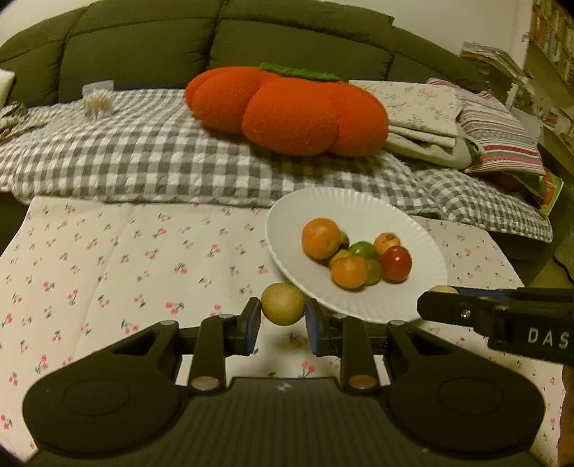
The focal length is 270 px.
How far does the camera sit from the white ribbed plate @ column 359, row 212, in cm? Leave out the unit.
34.8

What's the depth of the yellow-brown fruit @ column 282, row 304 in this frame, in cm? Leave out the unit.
14.6

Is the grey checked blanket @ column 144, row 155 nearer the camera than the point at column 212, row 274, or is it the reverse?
point at column 212, row 274

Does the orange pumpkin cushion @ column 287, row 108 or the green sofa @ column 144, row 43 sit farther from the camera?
green sofa

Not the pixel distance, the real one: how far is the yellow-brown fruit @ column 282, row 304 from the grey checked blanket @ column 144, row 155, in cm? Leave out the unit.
30.2

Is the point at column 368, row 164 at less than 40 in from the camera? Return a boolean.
true

